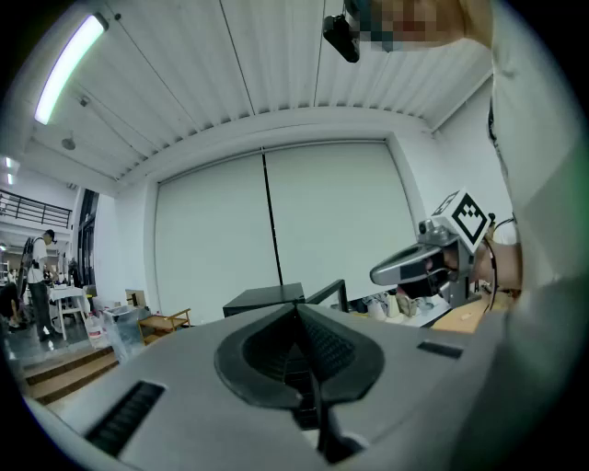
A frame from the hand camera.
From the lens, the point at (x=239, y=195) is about 1.60 m away.
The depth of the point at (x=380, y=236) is 1.51 m.
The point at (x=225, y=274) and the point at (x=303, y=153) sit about 1.78 m from each other.
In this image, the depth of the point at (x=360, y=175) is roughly 1.60 m.
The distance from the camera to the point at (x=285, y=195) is 1.58 m.
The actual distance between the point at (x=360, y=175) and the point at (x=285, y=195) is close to 0.99 m.
